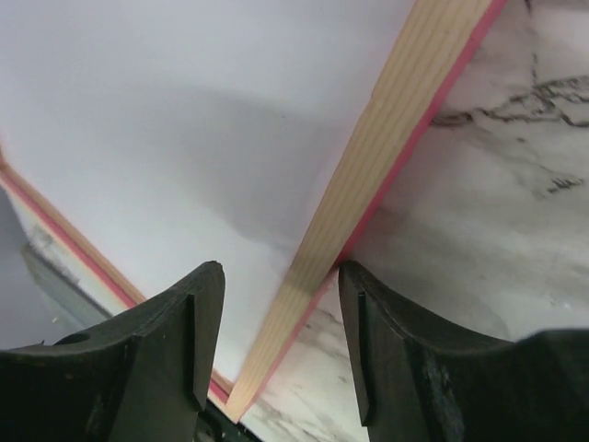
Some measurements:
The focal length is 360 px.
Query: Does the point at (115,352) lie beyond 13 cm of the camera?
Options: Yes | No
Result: No
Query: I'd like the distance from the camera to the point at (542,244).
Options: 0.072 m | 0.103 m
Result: 0.103 m
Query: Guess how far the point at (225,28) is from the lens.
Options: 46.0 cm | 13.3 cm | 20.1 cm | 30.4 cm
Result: 13.3 cm
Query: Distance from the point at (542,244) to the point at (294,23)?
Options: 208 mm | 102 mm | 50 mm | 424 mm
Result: 102 mm
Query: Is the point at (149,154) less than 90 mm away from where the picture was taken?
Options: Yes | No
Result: No
